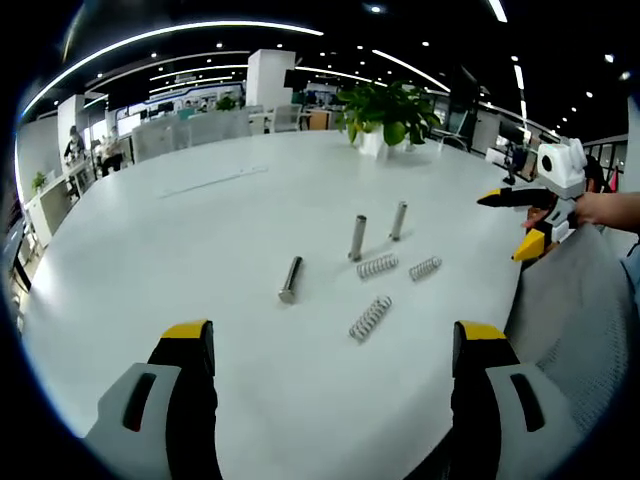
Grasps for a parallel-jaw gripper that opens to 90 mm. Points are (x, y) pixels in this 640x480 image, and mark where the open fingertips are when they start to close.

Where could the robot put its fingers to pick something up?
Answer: [[416, 260], [434, 277]]

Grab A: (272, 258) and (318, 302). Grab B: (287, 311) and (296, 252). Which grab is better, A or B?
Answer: B

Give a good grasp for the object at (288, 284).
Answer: [[281, 279], [303, 285]]

